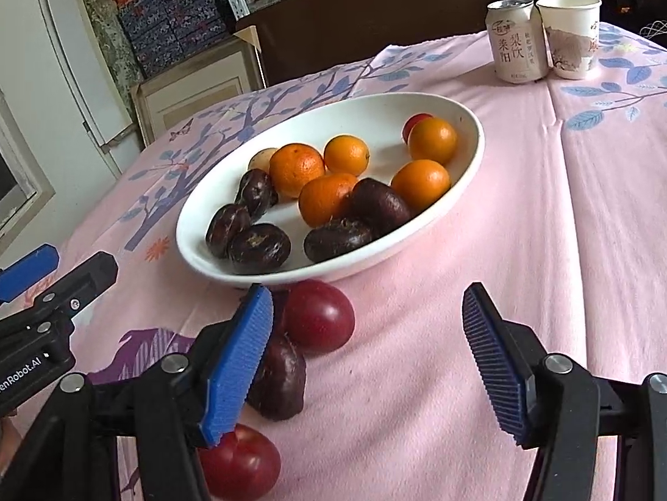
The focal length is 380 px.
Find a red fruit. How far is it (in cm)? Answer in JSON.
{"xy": [318, 317], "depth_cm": 17.6}
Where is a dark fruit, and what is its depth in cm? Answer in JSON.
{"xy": [278, 374], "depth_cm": 15.6}
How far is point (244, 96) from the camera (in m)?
0.683
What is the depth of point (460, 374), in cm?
15.7
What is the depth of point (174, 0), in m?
1.220
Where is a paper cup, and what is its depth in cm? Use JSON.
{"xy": [571, 36], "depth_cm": 32.2}
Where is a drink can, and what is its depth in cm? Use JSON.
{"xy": [513, 41], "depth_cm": 35.6}
